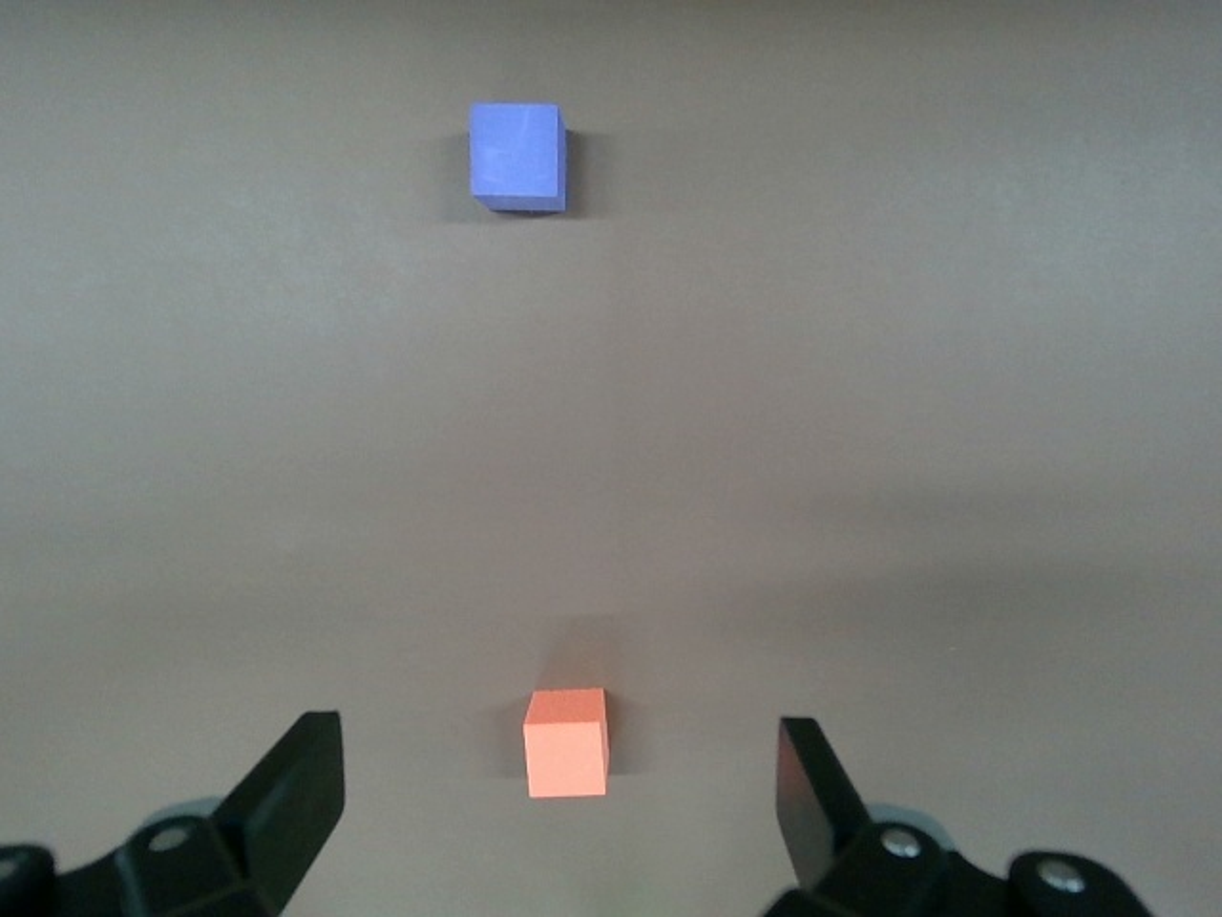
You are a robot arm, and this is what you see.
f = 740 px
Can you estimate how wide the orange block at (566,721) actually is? 63mm.
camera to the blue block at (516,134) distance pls 492mm.
